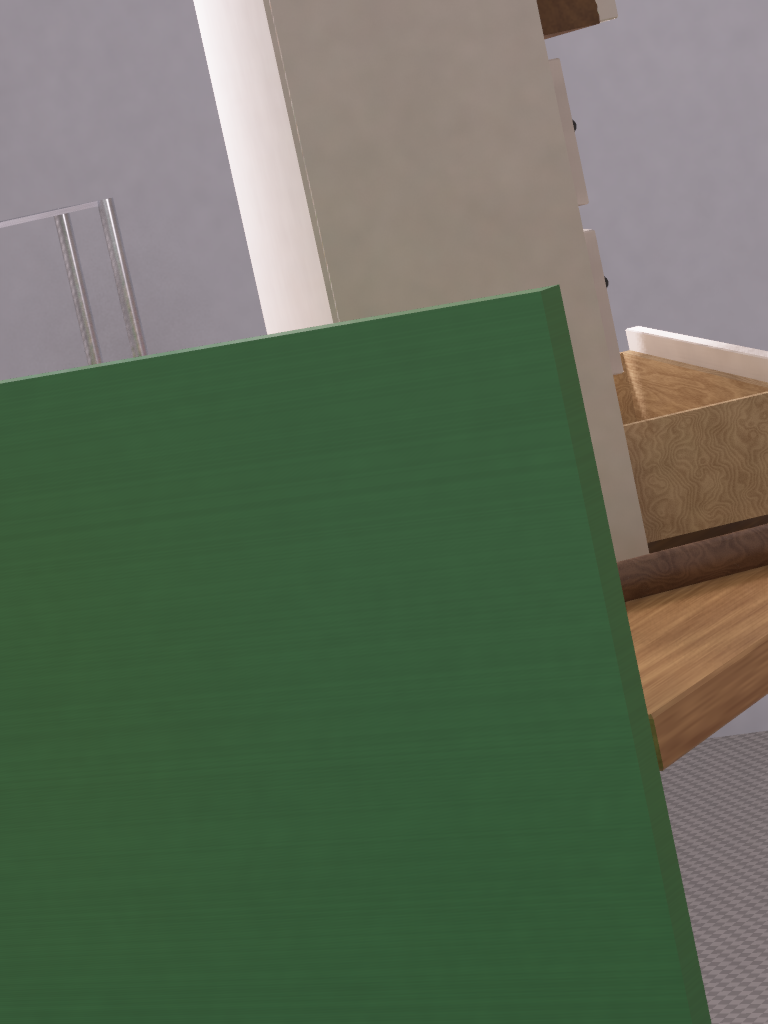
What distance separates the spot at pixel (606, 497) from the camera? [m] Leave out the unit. 1.80
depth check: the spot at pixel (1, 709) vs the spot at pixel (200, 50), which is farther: spot at pixel (200, 50)
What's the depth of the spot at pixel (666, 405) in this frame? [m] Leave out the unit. 2.17
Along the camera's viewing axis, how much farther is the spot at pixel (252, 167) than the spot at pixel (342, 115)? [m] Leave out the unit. 0.31
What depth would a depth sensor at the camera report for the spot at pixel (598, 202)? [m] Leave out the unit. 4.85
